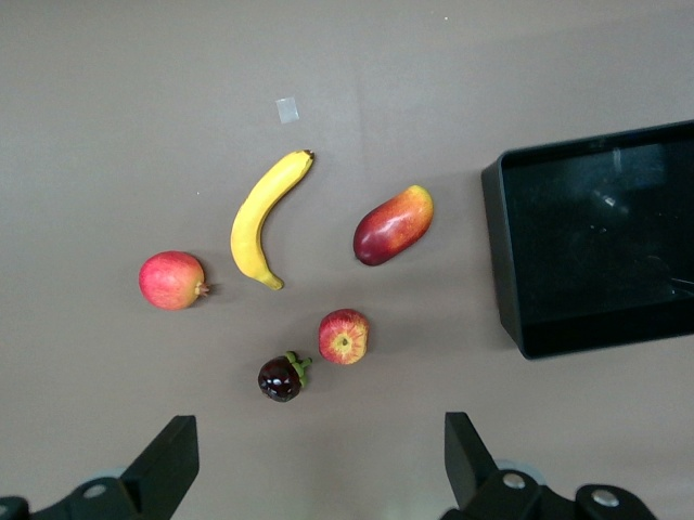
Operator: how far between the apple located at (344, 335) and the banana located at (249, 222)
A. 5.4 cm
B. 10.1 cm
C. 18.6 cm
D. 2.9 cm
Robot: C
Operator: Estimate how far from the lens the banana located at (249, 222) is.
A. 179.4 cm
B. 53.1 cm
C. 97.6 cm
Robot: B
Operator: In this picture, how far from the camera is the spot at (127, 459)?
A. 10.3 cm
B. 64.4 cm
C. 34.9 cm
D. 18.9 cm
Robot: B
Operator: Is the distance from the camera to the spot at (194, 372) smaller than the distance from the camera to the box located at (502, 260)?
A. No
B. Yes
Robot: A
